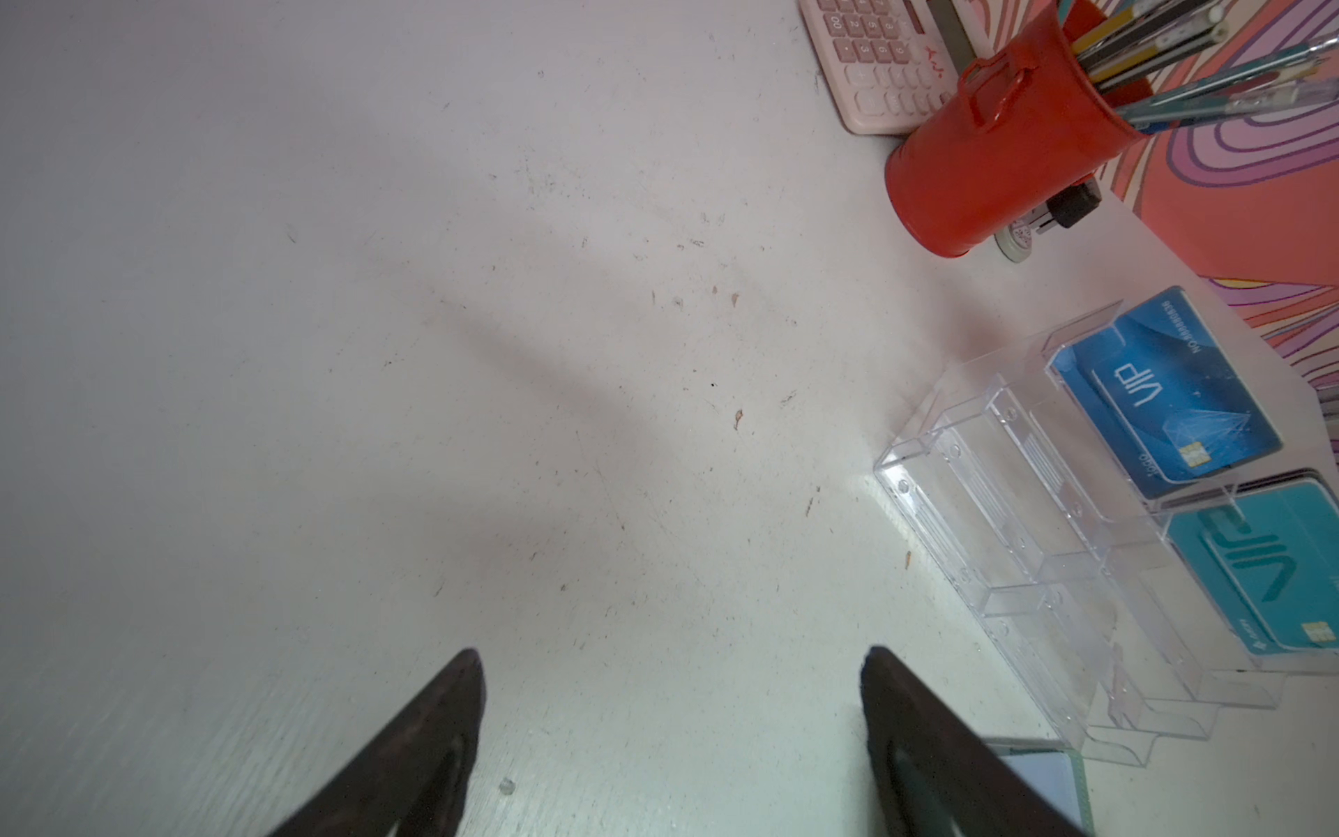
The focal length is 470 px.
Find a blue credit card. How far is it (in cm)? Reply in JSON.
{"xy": [1155, 385], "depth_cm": 22.8}
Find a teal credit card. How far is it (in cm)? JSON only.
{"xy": [1224, 547], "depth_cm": 23.5}
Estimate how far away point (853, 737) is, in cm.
21.7
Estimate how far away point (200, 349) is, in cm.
15.8
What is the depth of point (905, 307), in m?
0.315
